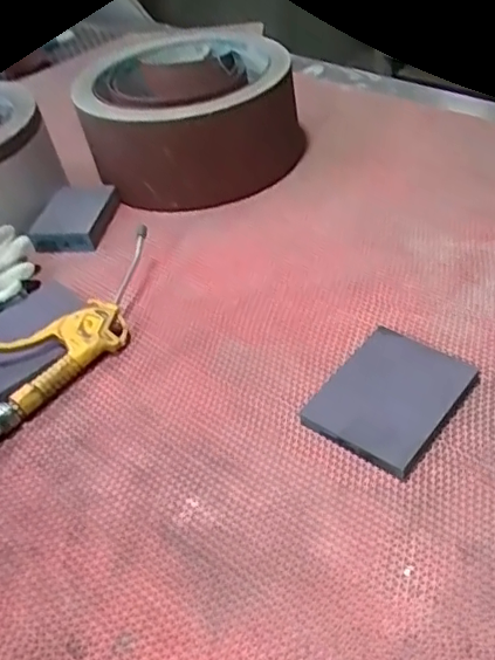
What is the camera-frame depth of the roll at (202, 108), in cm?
85.8
